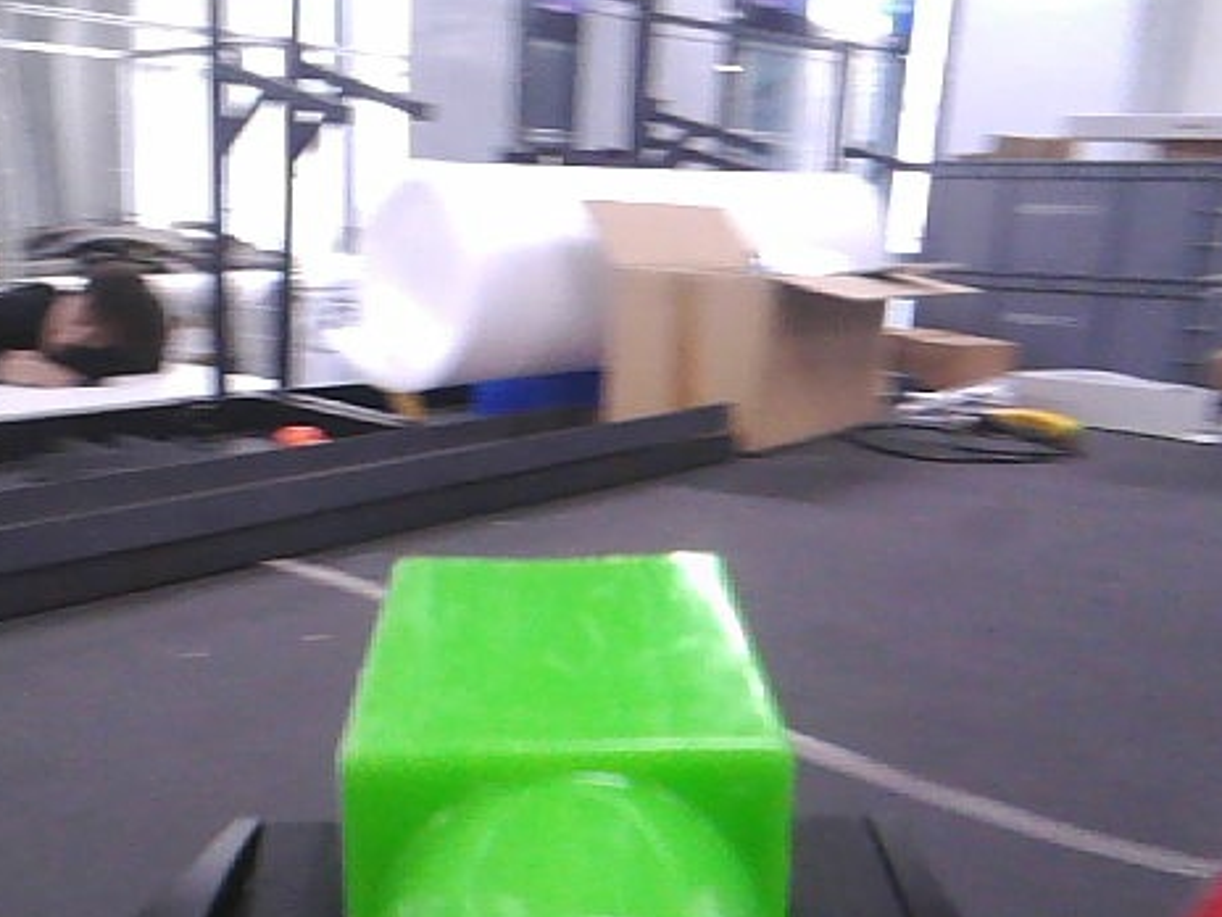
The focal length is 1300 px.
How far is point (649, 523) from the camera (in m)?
1.474
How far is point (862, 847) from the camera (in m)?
0.112
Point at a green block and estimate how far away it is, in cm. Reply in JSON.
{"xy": [567, 699], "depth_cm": 10.2}
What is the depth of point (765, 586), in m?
1.233
